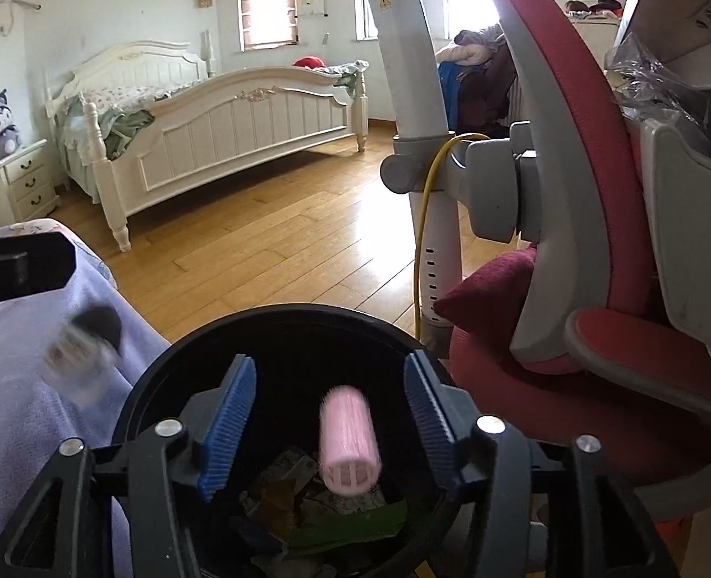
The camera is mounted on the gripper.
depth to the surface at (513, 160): 10 inches.
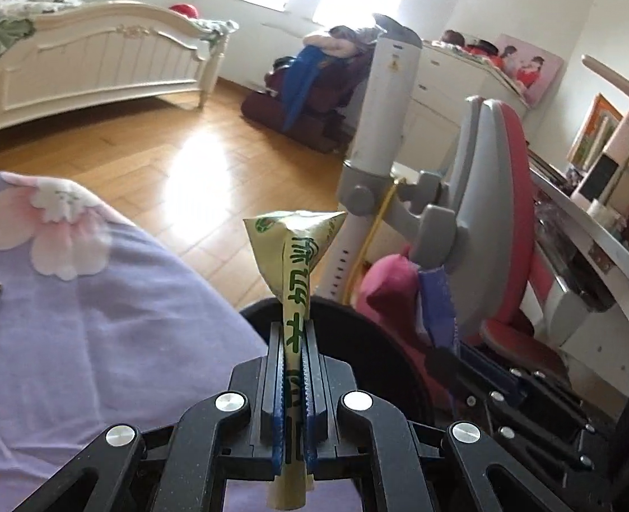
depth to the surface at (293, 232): 5 inches.
